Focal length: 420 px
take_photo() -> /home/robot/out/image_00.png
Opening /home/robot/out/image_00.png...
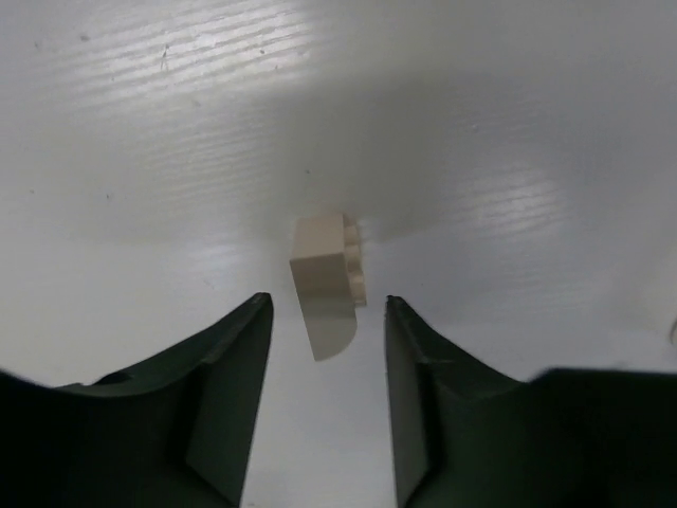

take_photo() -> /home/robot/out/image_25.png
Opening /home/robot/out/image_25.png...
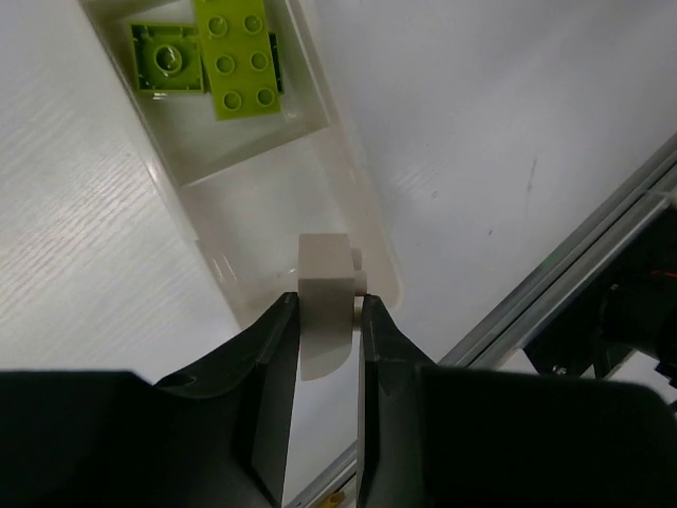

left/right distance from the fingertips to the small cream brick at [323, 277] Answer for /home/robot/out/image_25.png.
Right by 0.1 cm.
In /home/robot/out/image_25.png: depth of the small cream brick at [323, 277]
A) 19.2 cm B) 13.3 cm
B
